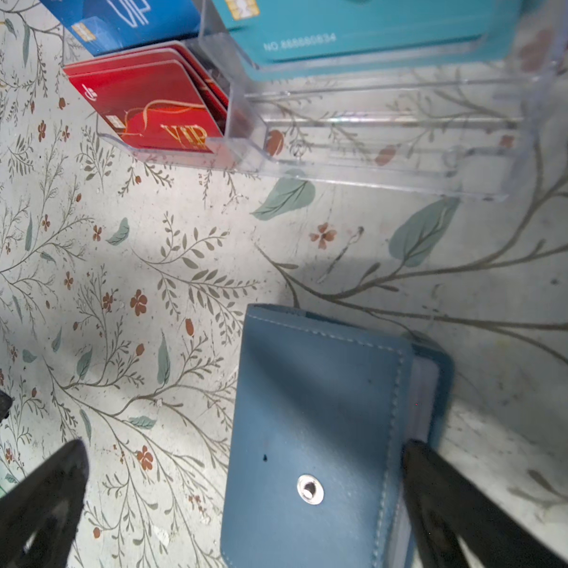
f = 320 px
If I tell the robot to shift its gripper rightward in the camera frame, will that help it reach the red credit card at (147, 101)?
[A] no
[B] yes
A
Is a small leftward camera yaw a good way to centre the blue credit card at (109, 24)?
[A] no
[B] yes
B
If the camera pans right, will the blue credit card at (109, 24) drift toward the middle of the frame?
[A] no
[B] yes
A
